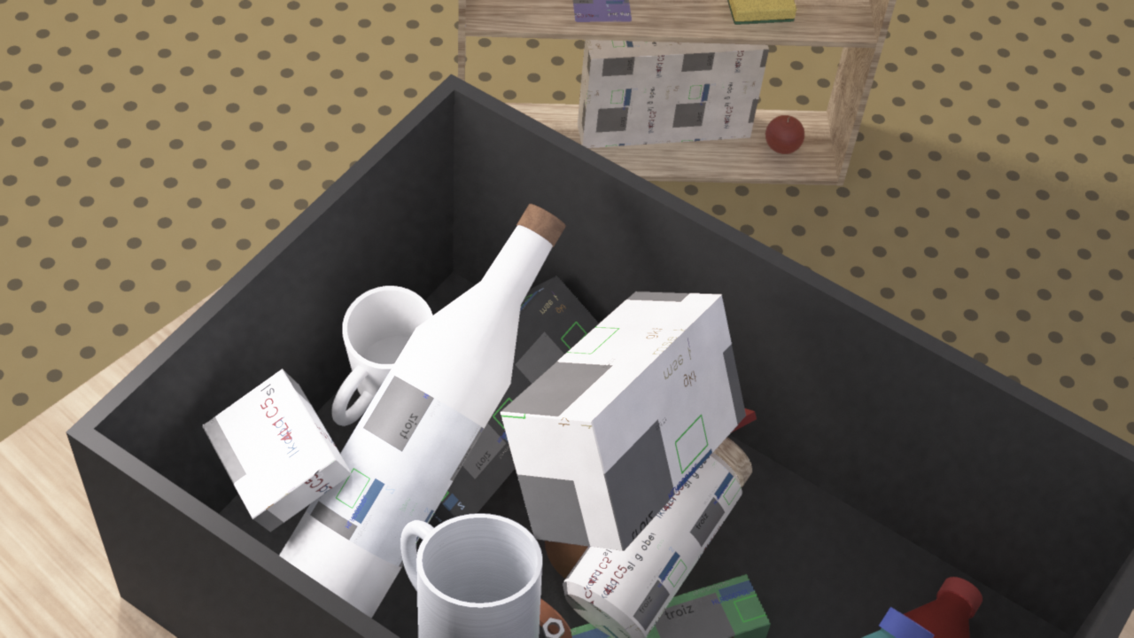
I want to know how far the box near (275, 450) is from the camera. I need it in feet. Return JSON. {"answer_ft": 3.6}
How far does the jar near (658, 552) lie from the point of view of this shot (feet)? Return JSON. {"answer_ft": 3.6}
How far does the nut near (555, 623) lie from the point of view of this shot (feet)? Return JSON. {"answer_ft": 3.6}
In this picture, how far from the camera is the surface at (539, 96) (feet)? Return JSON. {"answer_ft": 9.3}
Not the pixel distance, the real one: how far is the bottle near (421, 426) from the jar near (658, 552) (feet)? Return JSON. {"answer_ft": 0.6}
